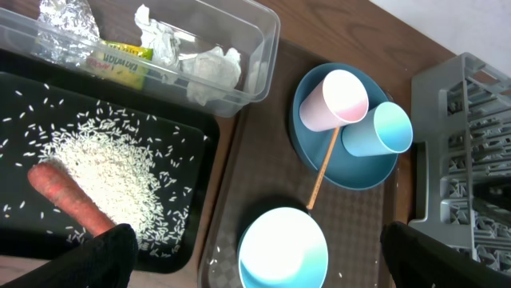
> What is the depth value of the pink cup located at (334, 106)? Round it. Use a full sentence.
The z-distance from the camera to the pink cup located at (334, 106) is 36 centimetres.
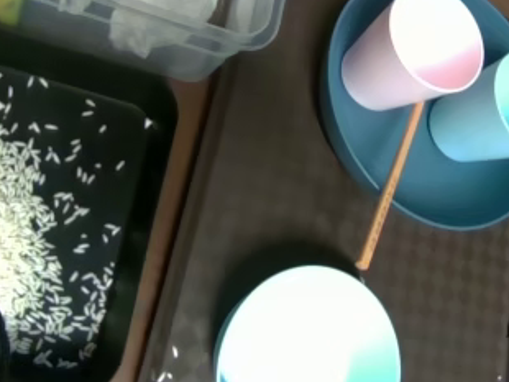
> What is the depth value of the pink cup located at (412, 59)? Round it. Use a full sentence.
The z-distance from the camera to the pink cup located at (412, 59) is 35 centimetres.
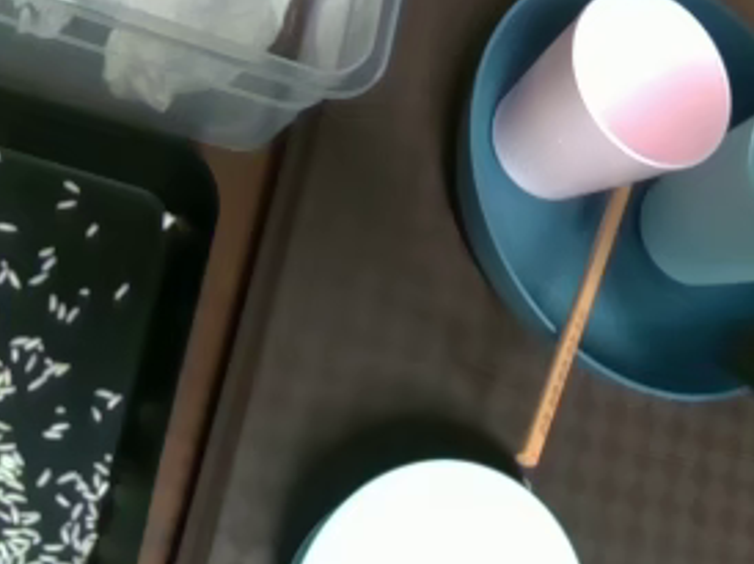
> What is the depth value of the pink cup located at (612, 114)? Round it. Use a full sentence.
The z-distance from the camera to the pink cup located at (612, 114) is 35 centimetres.
